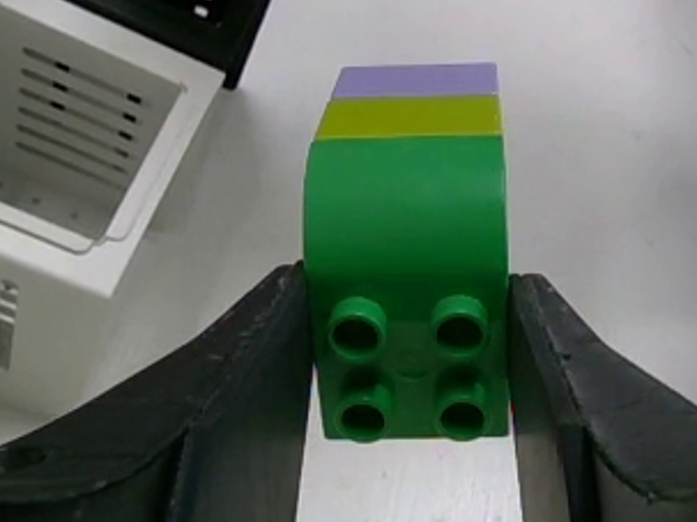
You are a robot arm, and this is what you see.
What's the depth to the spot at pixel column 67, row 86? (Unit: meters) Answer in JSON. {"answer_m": 0.363}
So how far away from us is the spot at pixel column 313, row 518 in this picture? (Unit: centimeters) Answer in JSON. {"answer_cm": 41.8}
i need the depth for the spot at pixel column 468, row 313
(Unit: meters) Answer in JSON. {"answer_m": 0.136}
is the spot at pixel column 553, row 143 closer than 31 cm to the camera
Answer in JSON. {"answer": false}
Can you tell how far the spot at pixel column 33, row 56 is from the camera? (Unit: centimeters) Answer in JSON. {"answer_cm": 35.3}
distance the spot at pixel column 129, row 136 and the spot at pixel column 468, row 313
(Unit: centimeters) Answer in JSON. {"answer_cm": 27.6}
